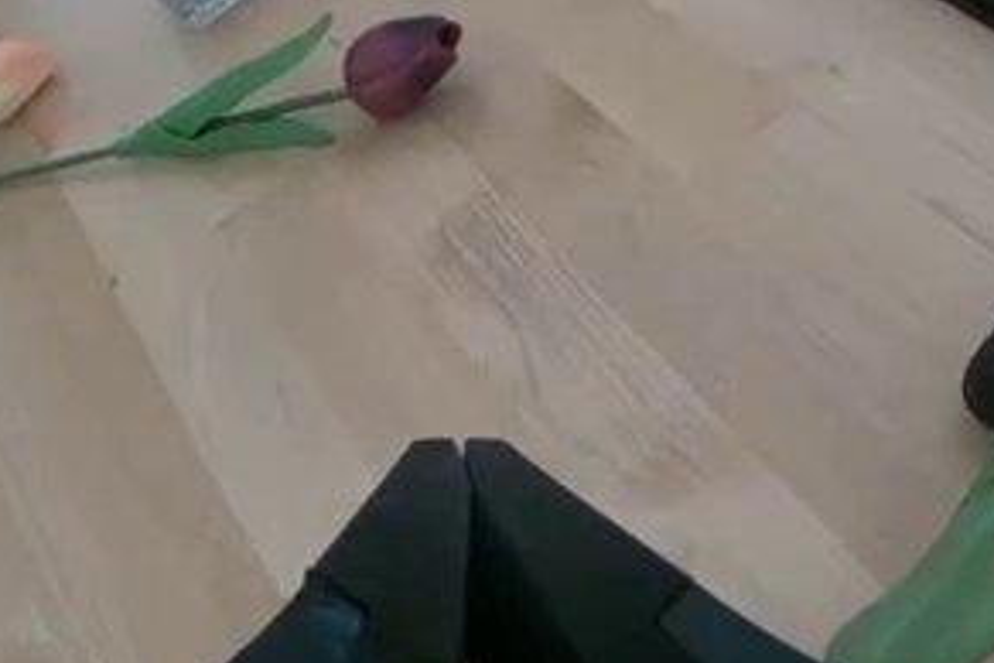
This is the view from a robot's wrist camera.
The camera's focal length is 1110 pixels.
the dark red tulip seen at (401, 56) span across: 3.9 cm
